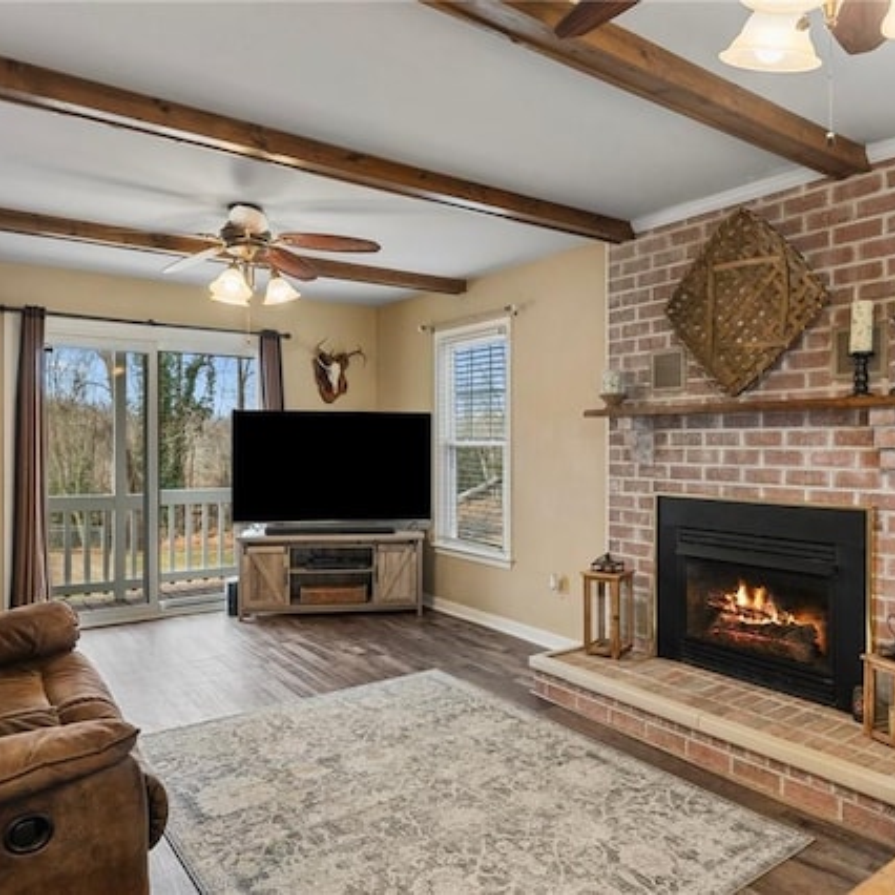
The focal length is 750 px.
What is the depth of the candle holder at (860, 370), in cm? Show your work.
Endpoints: (862, 352), (864, 395)
Real size ≈ 17.3 cm
Apparent size = √((864 - 862)² + (395 - 352)²) = 43 px
Depth = focal length × real size / apparent size = 750 × 17.3 / 43 = 301.7 cm
